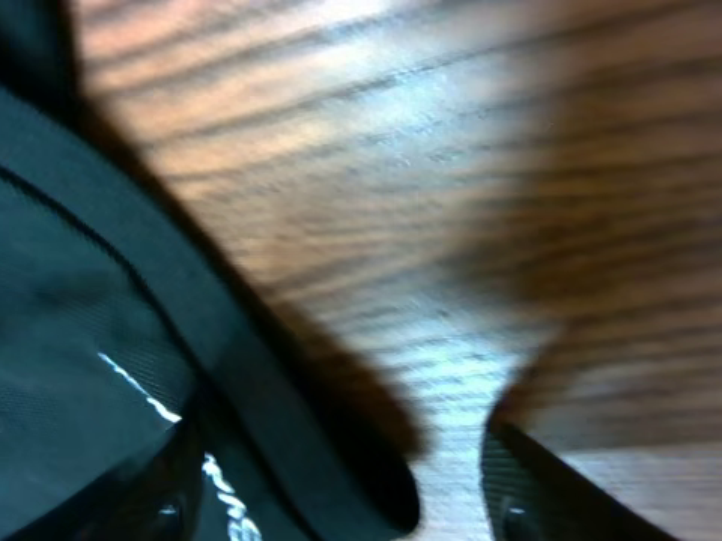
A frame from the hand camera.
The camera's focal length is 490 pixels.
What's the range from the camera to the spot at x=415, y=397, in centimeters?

9.8 centimeters

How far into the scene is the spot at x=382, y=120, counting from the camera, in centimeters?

7.5 centimeters

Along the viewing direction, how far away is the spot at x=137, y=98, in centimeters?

8.4 centimeters

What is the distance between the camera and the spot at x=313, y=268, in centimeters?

9.0 centimeters

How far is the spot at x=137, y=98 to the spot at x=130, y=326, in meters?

0.042 meters

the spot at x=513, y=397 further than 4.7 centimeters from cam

Yes

